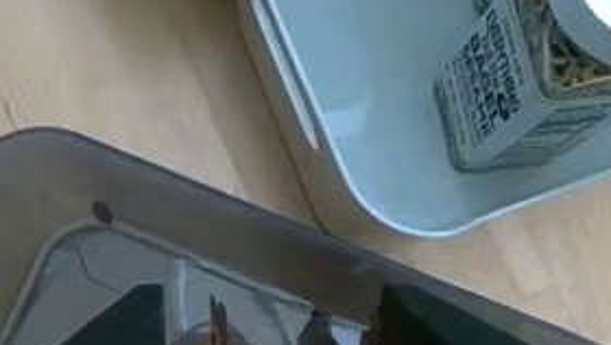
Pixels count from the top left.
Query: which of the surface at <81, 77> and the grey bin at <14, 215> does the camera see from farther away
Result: The surface at <81, 77>
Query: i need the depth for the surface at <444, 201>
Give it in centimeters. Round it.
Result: 28 cm
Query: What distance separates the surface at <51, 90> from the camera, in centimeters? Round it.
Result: 27 cm
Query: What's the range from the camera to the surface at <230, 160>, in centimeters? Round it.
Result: 28 cm
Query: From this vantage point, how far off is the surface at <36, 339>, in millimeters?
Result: 248 mm
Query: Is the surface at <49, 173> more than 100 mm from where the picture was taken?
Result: Yep
